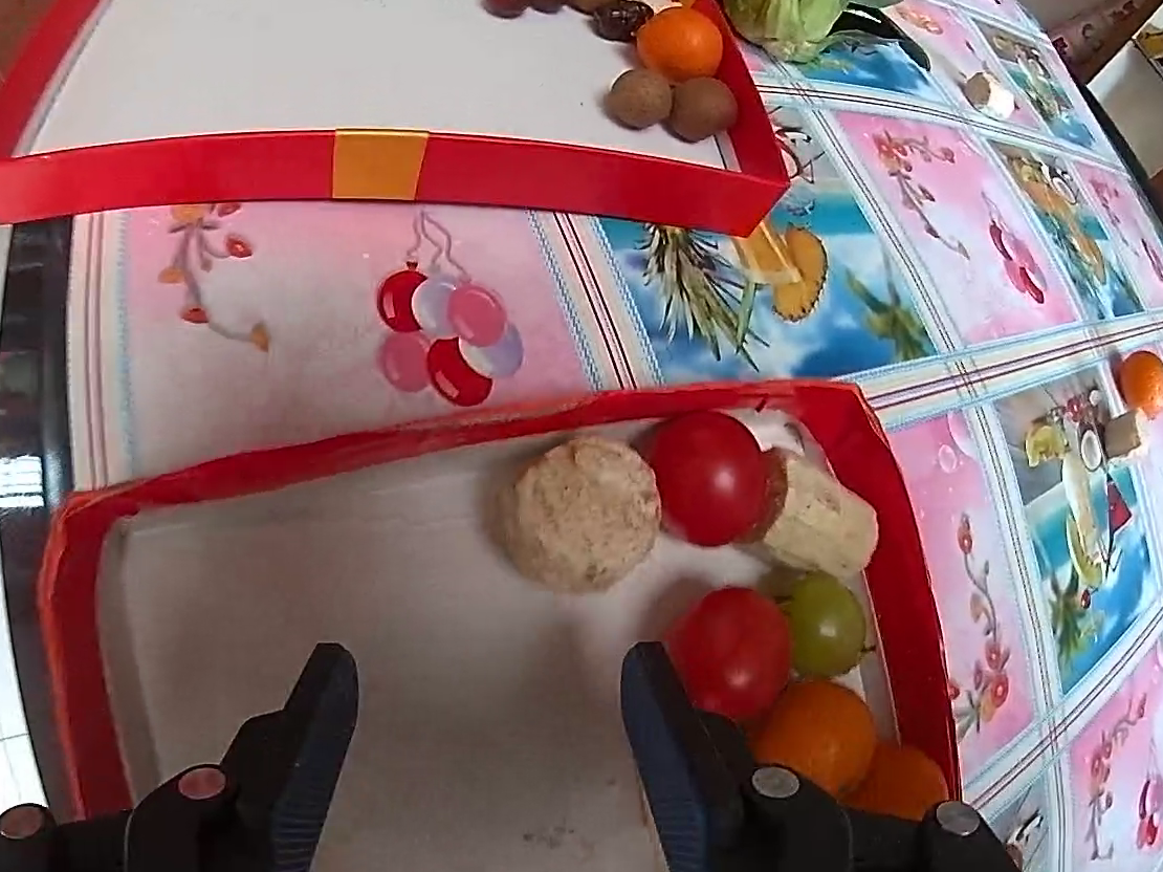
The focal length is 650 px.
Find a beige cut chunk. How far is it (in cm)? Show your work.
Location: (580, 515)
Endpoints: (517, 568), (647, 463)
Size in pixels = √((647 - 517)² + (568 - 463)²) = 167 px
Physical size ≈ 3.6 cm
Depth = focal length · physical size / size in pixels = 650 · 3.6 / 167 = 14.0 cm
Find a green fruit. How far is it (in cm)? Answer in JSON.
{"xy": [825, 614], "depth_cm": 14.2}
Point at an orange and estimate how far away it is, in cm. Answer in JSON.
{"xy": [819, 727], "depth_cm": 12.6}
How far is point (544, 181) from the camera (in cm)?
17.4
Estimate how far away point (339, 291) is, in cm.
17.4
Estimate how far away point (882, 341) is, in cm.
19.7
